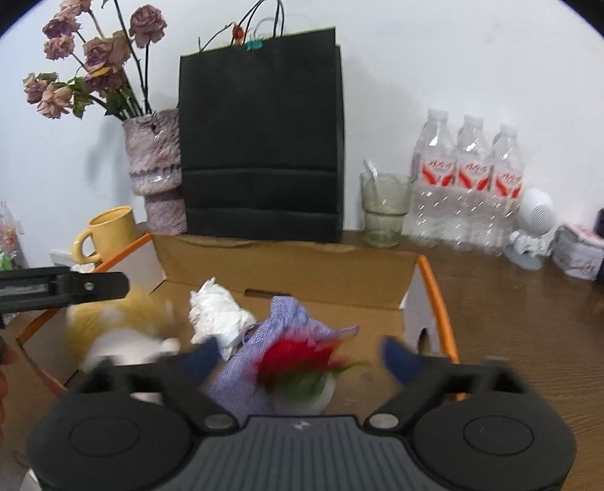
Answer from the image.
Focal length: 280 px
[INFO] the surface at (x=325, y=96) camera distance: 30 cm.
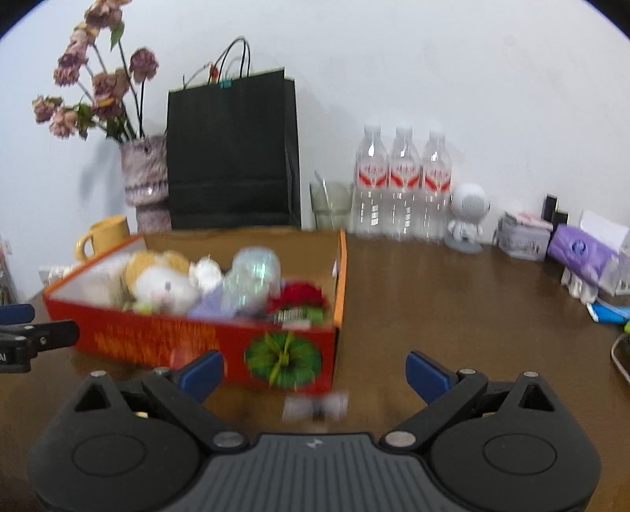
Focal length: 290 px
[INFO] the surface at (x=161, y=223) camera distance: 58 cm.
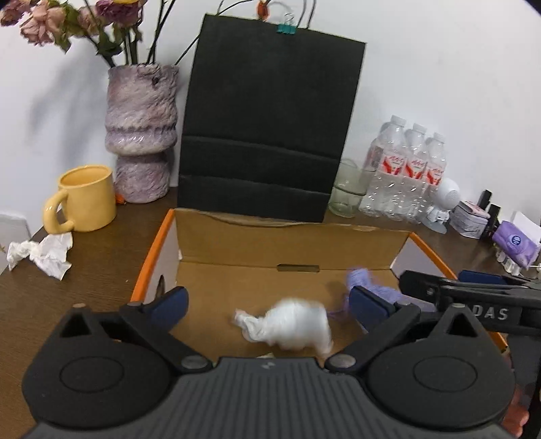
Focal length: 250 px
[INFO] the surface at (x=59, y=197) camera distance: 26 cm.
